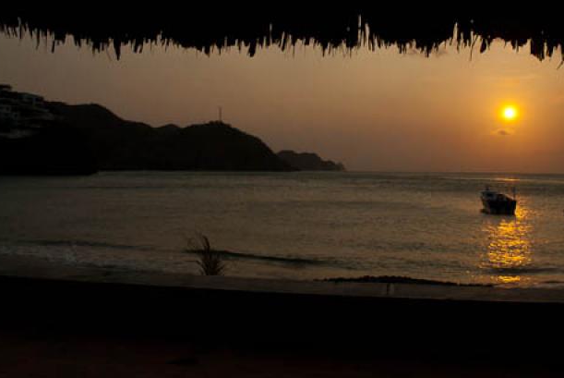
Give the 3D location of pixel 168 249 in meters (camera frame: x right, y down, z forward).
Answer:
(-4.00, 2.15, 16.93)

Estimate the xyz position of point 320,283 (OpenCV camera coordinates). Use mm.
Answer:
(205, 493, 2491)

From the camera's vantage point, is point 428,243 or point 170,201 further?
point 170,201

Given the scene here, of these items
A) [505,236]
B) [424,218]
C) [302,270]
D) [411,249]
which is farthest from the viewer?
[424,218]

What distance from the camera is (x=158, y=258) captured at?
14797mm

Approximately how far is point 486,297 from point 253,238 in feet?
61.6

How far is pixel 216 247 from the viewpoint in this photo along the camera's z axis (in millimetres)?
18261

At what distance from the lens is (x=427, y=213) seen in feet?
106

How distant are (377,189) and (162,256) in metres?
53.7

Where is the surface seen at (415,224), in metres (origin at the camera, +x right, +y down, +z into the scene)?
(7.42, 1.94, 25.95)

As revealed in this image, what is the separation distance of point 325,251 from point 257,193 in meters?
37.4

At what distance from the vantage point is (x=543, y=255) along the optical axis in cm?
1648

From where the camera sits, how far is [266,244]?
745 inches

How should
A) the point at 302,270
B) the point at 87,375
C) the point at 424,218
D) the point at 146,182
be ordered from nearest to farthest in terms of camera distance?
the point at 87,375, the point at 302,270, the point at 424,218, the point at 146,182

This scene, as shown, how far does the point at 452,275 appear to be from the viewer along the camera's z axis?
43.1ft

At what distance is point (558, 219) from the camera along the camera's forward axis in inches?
1160

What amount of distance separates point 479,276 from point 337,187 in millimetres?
60517

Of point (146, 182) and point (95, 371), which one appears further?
point (146, 182)

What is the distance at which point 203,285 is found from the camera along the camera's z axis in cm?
244

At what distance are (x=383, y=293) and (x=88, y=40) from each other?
276cm

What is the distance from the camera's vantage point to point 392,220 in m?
27.8

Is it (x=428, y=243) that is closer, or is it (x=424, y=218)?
(x=428, y=243)

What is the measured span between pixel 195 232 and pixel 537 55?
19427 millimetres
